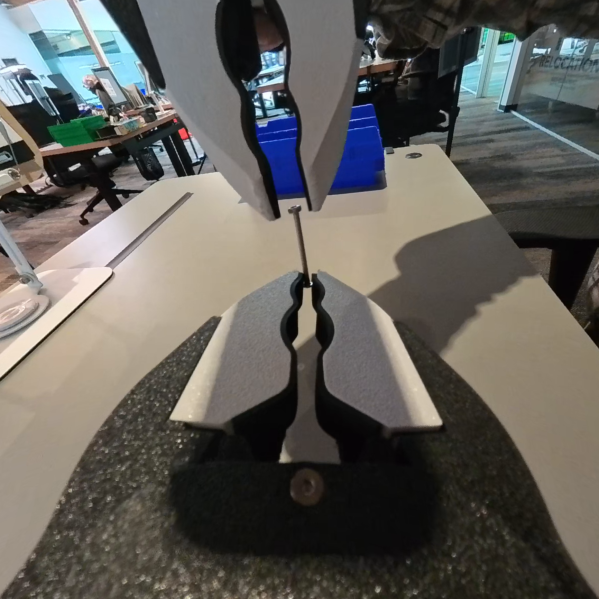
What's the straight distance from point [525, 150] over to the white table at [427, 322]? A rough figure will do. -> roughly 309 centimeters
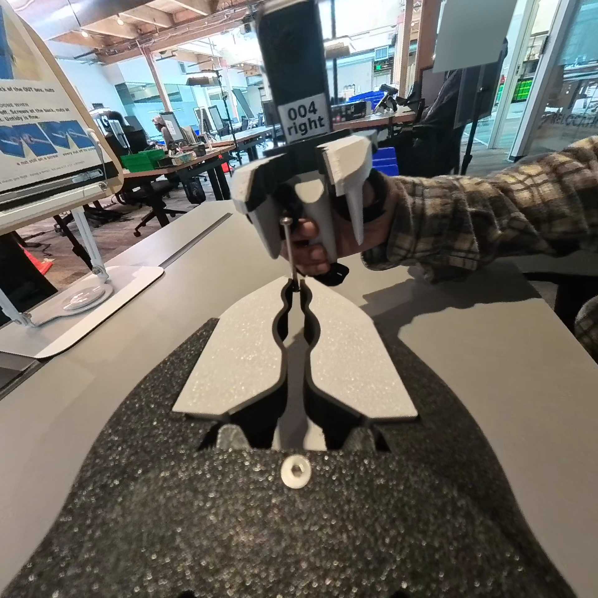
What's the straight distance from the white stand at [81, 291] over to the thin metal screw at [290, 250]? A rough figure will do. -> roughly 48 centimeters
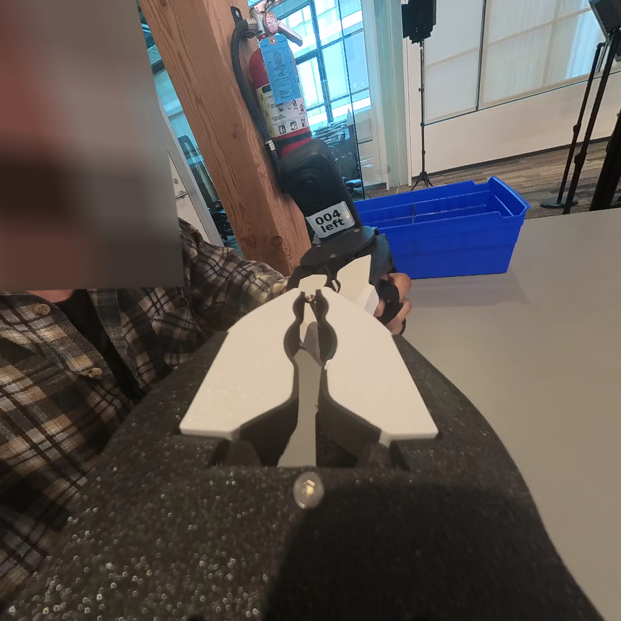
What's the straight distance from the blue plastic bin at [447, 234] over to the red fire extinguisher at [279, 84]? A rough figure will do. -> roughly 50 centimeters
